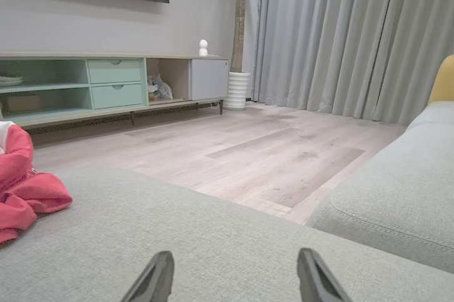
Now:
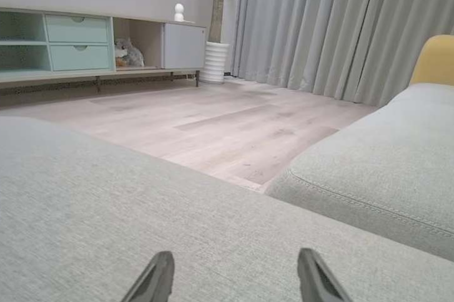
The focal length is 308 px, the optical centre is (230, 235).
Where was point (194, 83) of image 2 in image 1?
[218, 111]
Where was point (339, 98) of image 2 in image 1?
[358, 117]
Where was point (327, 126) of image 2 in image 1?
[349, 147]
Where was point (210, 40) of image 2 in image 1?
[232, 71]
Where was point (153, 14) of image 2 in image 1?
[181, 52]
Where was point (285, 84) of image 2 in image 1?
[305, 106]
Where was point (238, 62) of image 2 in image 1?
[258, 88]
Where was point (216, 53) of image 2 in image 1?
[238, 82]
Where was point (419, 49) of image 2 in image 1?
[437, 67]
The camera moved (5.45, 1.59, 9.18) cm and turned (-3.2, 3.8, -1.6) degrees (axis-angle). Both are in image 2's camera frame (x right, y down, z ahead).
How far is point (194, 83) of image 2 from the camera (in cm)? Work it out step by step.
Match in image 1: (218, 111)
Lens distortion: small
With the camera's turn undone = (218, 111) rotated by (3.2, -3.8, 1.6) degrees = (201, 89)
Parallax in x = 201 − 194 = 7 px, too small to triangulate
Estimated depth ≈ 297.5 cm
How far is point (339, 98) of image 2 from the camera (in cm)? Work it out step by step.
Match in image 1: (358, 117)
Lens distortion: small
With the camera's turn undone = (358, 117) rotated by (3.2, -3.8, 1.6) degrees = (341, 104)
Parallax in y = 104 − 98 = 6 px, too small to triangulate
Estimated depth ≈ 321.0 cm
